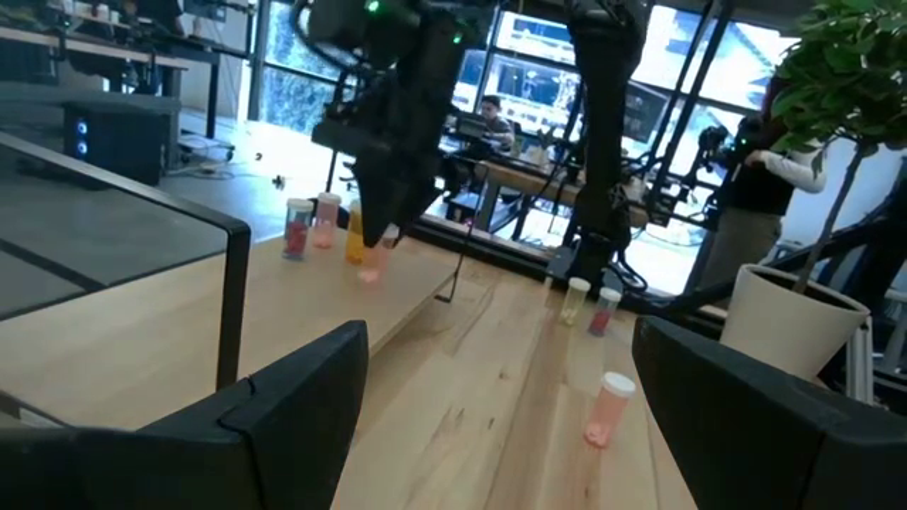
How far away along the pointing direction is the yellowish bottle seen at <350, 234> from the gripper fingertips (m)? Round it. The fingertips would draw level with the yellowish bottle seen at <350, 234> after a forward move of 0.40 meters.
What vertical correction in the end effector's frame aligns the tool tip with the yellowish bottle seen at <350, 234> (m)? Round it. The up/down move of the end effector in its own frame that lines it up with the yellowish bottle seen at <350, 234> is 0.10 meters down.
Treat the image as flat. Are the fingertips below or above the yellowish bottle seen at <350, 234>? In the image, the fingertips are below the yellowish bottle seen at <350, 234>.
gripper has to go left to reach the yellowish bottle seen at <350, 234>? Yes.
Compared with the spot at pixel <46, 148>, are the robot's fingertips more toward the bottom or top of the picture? The robot's fingertips are closer to the bottom edge than the spot at pixel <46, 148>.
